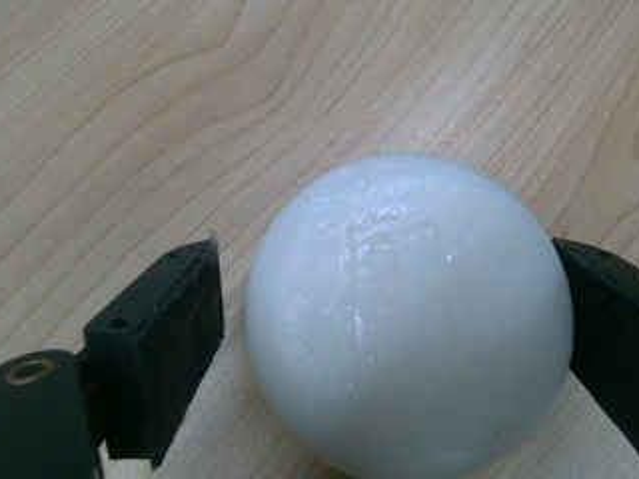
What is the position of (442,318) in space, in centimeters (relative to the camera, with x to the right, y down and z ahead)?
(1.9, 1.2, 6.6)

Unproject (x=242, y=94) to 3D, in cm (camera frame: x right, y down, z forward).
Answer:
(-2.3, -4.4, 13.2)

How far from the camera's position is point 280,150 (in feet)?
0.415

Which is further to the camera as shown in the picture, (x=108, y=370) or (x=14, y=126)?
(x=14, y=126)

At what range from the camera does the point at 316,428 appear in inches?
2.62

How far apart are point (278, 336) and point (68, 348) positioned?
0.073m

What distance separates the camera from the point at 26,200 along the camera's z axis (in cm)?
13.1

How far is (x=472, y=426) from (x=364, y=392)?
0.69 inches

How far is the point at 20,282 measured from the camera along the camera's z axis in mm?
126

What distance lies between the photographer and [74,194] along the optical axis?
130mm

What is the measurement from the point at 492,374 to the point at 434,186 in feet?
0.102

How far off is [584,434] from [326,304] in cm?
7.6

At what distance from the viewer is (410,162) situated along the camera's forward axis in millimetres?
75

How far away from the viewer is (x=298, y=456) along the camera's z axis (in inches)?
4.26

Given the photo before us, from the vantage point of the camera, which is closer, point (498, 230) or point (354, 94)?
point (498, 230)

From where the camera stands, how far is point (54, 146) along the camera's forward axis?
0.134 metres

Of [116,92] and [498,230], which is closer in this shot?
[498,230]
